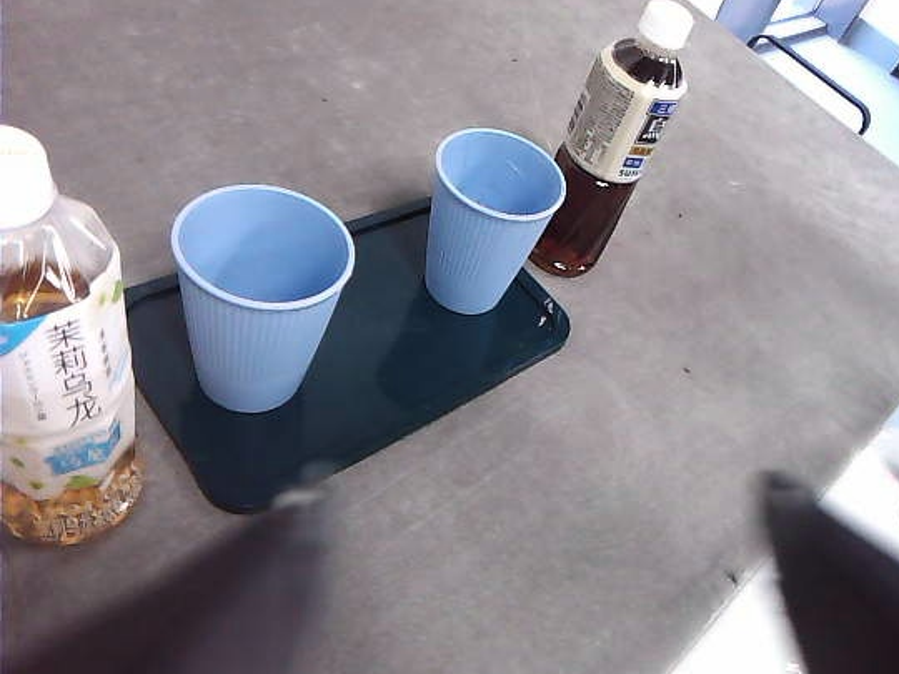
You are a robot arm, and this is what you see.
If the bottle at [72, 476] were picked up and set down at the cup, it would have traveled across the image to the right.
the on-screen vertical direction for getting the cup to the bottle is down
